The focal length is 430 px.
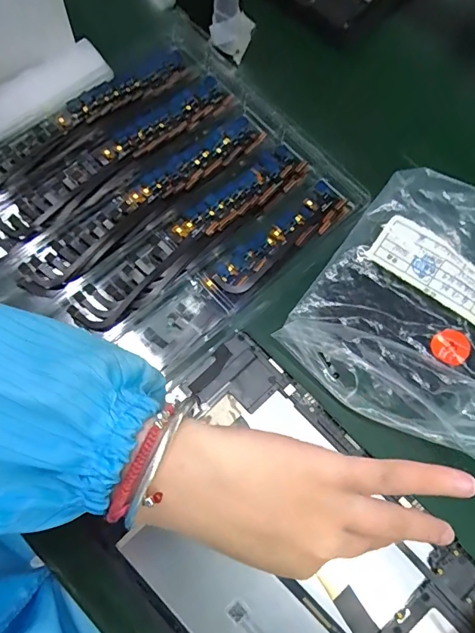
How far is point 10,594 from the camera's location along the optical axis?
0.886ft

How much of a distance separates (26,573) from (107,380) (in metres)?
0.239

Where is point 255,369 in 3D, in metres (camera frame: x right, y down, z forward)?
(0.011, 0.034, 0.267)

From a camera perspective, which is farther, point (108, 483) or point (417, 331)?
point (417, 331)

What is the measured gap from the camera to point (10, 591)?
27.2 cm

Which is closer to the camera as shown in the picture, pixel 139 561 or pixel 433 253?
pixel 139 561

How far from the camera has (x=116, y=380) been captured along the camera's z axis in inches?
6.38

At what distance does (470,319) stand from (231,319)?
0.517 feet

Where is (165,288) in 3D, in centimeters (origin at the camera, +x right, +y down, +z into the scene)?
(-4.9, -1.6, 30.0)

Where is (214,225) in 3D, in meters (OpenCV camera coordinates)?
(-0.017, -0.061, 0.321)

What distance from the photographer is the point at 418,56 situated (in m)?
0.924

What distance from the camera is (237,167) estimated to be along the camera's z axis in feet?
1.104

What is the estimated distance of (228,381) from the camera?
26.4 centimetres

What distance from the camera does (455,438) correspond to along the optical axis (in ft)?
0.847

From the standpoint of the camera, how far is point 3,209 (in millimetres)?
313

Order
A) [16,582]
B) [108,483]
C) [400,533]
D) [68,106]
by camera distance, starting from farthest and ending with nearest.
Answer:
[68,106] > [16,582] > [400,533] > [108,483]

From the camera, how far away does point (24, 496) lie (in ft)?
0.493

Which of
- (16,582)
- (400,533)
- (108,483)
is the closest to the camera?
(108,483)

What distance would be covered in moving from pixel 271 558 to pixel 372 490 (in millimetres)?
52

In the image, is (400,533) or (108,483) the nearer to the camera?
(108,483)

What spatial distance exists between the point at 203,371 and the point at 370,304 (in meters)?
0.125

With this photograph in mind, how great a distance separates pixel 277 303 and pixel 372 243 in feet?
0.248

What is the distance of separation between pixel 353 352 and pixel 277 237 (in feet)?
0.358
